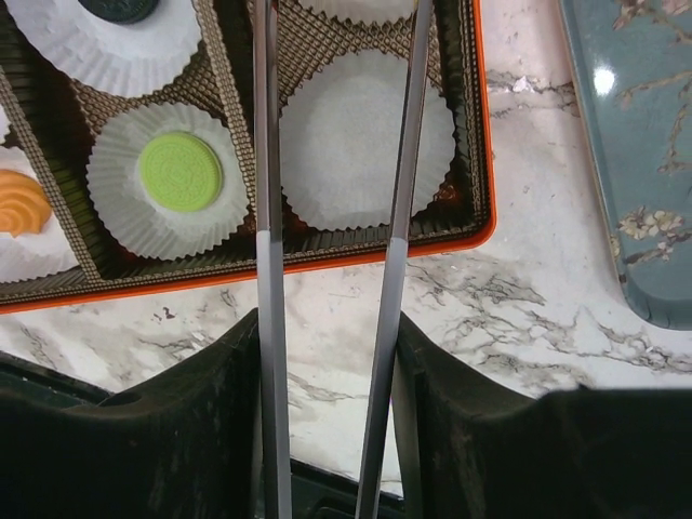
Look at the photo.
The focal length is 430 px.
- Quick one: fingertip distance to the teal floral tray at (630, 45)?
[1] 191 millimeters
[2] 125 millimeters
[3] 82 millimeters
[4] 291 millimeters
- 1
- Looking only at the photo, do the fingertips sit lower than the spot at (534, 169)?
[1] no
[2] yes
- 2
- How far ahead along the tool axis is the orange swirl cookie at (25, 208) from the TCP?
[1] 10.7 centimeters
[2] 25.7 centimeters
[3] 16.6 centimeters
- 1
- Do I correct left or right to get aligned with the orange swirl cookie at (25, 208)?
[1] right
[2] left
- 2
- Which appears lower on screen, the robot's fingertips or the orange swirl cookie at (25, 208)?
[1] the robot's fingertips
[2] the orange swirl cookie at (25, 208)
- 1
